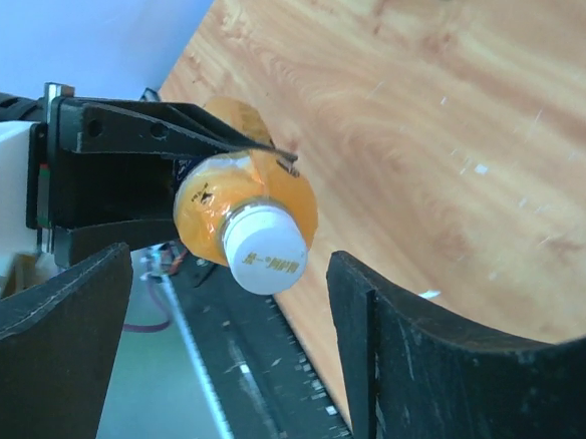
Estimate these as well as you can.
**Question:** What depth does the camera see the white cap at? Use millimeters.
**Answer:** 158

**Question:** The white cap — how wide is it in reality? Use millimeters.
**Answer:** 29

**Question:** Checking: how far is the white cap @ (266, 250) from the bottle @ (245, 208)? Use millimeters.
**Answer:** 21

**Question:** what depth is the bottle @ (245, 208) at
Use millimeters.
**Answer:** 171

